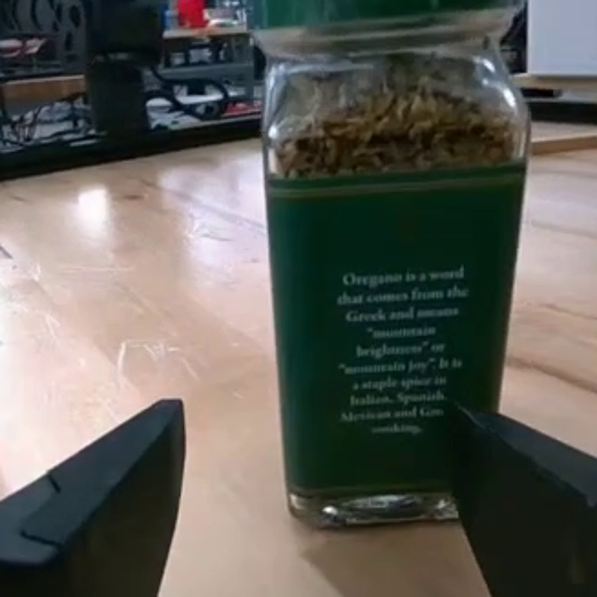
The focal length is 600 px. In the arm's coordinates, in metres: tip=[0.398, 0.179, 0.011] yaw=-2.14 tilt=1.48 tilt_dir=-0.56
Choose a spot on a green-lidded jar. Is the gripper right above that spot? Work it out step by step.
Green-lidded jar: pixel (397, 110)
Going straight down, the gripper lands at: (321, 429)
Offset right in the picture ≈ 0.016 m
Offset up in the picture ≈ 0.006 m
Picture right, in the arm's axes = (cos(yaw), sin(yaw)) = (cos(-2.14), sin(-2.14)) = (-0.539, -0.842)
Picture up, in the arm's axes = (-sin(yaw), cos(yaw)) = (0.842, -0.539)
Move = offset right · picture right + offset up · picture up = 0.016 · (-0.539, -0.842) + 0.006 · (0.842, -0.539) = (-0.004, -0.017) m
Target = tip + move = (0.398, 0.179) + (-0.004, -0.017) = (0.394, 0.162) m
Length of the move = √((-0.004)² + (-0.017)²) = 0.017 m
Lined up (within 0.02 m)? 0.017 < 0.02, so yes
